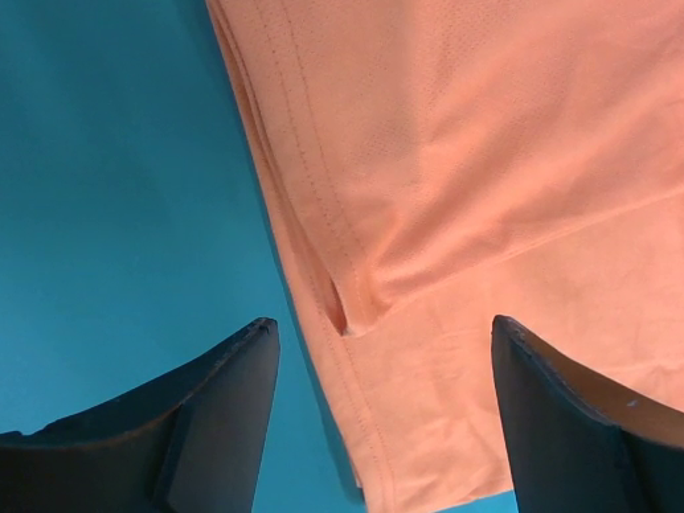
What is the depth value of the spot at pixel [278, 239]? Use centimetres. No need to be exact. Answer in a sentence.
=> The spot at pixel [278, 239] has a depth from the camera of 19 centimetres.
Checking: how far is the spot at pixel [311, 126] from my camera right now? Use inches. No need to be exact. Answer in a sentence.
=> The z-distance from the camera to the spot at pixel [311, 126] is 6 inches.
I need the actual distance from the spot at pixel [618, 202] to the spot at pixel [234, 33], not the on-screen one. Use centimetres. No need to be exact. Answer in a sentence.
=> The spot at pixel [618, 202] and the spot at pixel [234, 33] are 17 centimetres apart.
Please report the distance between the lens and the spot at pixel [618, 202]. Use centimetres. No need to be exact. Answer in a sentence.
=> The depth of the spot at pixel [618, 202] is 22 centimetres.
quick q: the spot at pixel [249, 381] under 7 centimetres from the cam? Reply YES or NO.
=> NO.
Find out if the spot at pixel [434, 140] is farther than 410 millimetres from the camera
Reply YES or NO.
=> NO.
